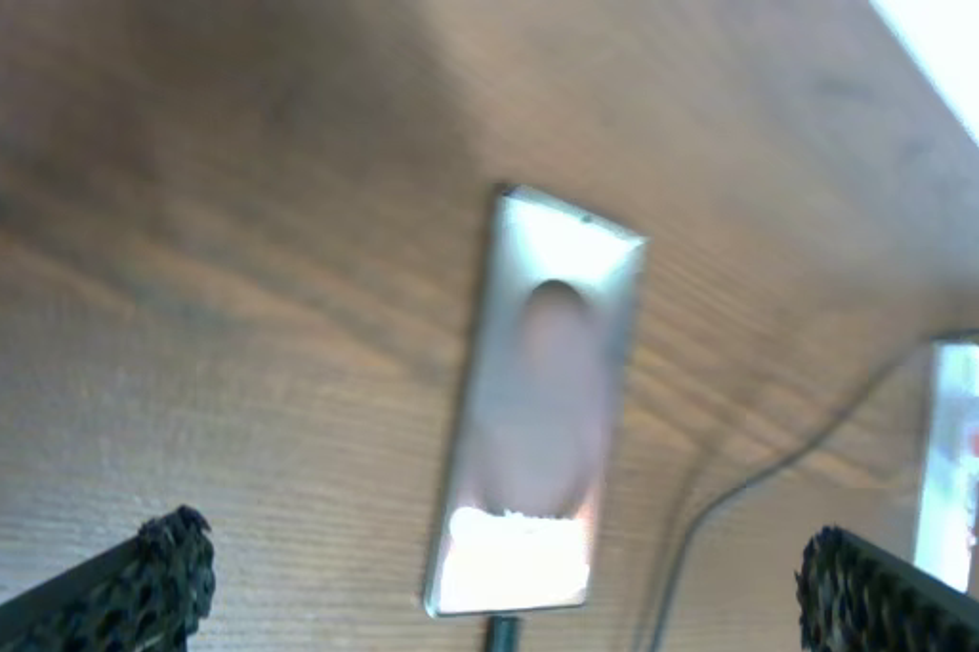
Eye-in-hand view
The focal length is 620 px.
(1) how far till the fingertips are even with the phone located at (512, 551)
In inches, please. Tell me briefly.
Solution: Something like 4.4 in.
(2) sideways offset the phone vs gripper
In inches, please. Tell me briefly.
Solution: About 0.1 in right.
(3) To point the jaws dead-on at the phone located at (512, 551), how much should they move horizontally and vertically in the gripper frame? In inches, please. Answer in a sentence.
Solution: The gripper should go 0.1 in right and 4.2 in down.
